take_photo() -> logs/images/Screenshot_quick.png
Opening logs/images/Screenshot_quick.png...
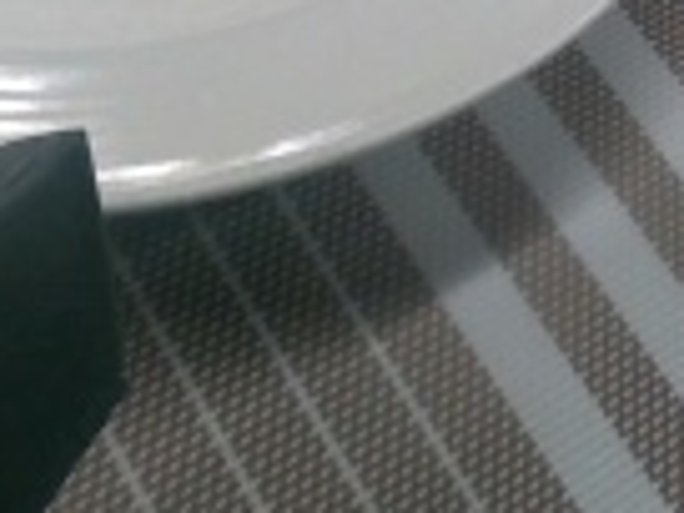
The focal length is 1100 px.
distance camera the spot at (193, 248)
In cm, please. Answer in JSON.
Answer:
{"value_cm": 17.3}
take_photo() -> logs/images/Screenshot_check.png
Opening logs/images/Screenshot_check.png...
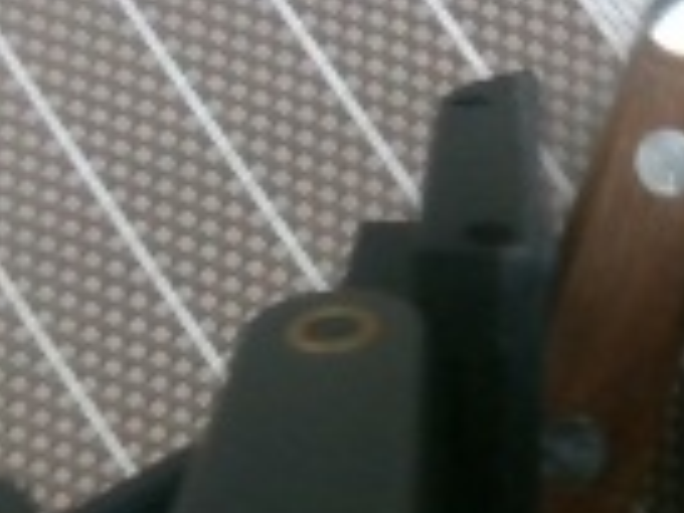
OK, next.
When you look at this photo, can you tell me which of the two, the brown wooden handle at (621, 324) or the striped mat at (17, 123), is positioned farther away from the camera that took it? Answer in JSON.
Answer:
{"value": "striped mat"}
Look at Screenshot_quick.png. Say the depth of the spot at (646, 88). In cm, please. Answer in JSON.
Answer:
{"value_cm": 18.1}
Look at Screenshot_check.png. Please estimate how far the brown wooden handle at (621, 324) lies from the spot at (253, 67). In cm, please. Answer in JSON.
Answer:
{"value_cm": 4.8}
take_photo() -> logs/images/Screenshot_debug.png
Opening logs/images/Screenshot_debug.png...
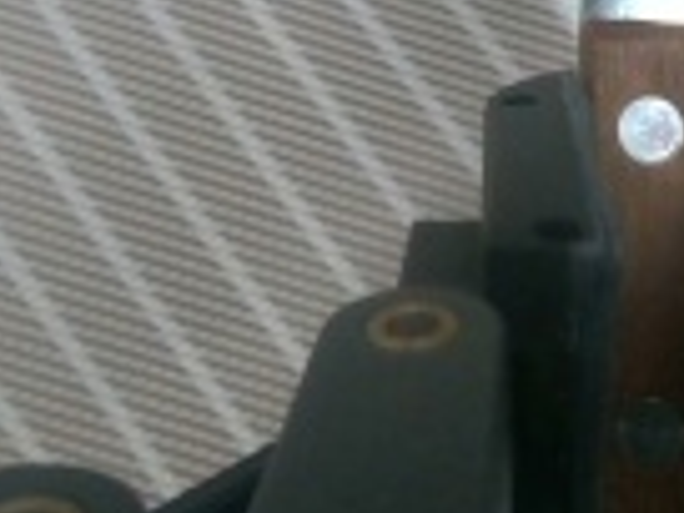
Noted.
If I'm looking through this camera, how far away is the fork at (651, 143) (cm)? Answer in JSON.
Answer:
{"value_cm": 10.2}
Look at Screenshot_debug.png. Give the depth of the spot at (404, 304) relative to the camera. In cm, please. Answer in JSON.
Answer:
{"value_cm": 8.5}
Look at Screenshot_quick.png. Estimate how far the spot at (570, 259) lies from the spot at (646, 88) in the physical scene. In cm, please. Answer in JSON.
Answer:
{"value_cm": 3.6}
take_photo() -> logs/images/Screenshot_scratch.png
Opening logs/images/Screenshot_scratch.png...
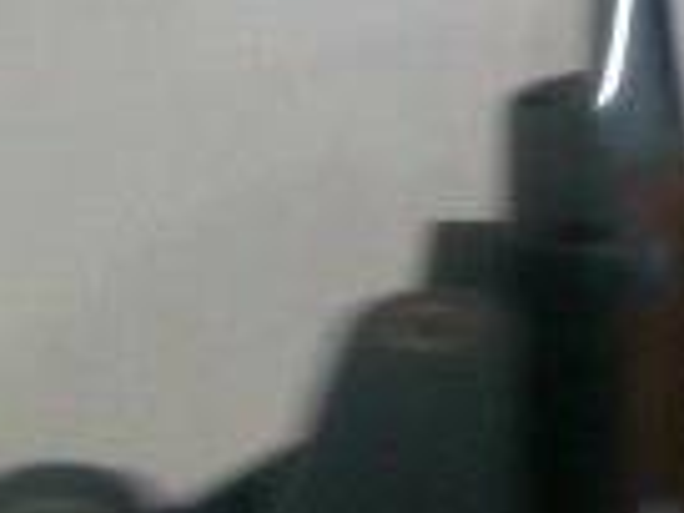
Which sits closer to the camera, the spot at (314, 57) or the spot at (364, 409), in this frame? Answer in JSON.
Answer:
{"value": "spot at (364, 409)"}
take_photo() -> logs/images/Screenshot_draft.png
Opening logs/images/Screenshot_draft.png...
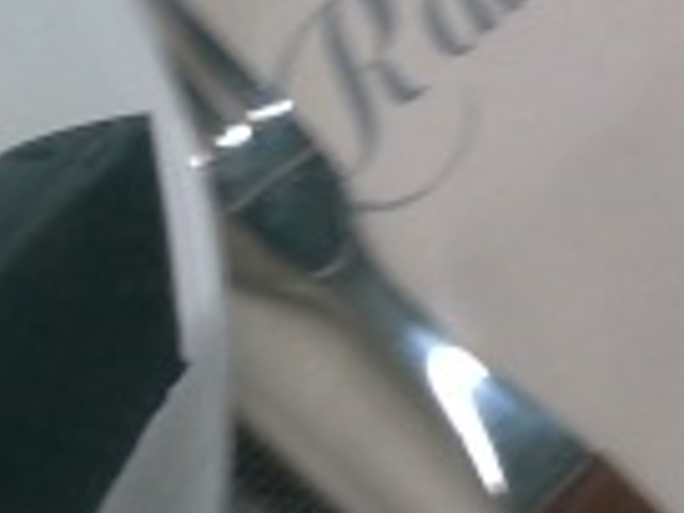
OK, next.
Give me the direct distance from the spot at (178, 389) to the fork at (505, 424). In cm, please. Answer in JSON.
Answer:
{"value_cm": 4.6}
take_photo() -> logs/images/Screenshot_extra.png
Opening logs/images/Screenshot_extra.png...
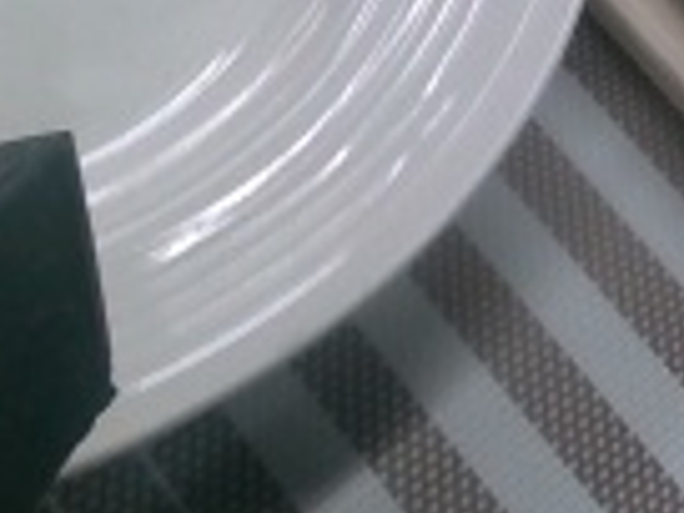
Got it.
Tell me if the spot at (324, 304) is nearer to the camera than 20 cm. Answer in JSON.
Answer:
{"value": true}
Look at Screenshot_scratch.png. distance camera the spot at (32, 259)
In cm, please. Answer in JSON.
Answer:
{"value_cm": 12.6}
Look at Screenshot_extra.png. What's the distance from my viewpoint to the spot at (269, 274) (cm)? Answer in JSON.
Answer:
{"value_cm": 13.5}
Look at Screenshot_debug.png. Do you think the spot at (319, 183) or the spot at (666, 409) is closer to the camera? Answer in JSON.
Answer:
{"value": "spot at (666, 409)"}
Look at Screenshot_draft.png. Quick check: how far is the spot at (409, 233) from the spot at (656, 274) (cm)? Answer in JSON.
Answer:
{"value_cm": 3.5}
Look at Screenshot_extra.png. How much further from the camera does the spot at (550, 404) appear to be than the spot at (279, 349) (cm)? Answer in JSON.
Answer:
{"value_cm": 3.2}
